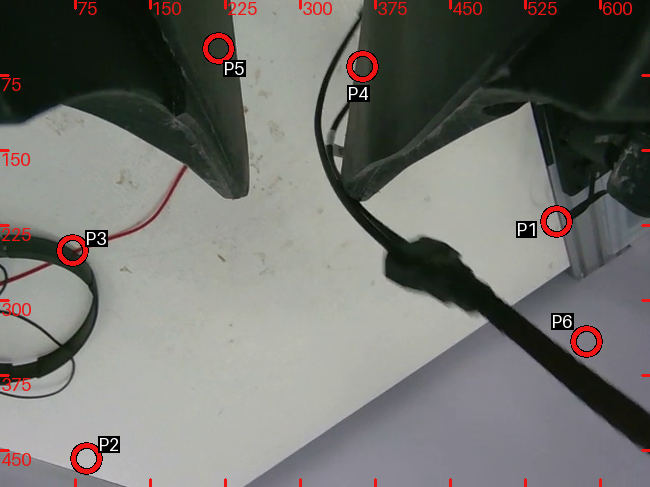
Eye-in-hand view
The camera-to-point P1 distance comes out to 605 millimeters.
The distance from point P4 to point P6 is 653 millimeters.
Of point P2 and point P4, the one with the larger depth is point P2.
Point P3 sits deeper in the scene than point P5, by 269 millimeters.
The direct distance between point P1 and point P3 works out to 577 millimeters.
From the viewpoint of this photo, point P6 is 641 millimeters away.
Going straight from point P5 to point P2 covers 613 millimeters.
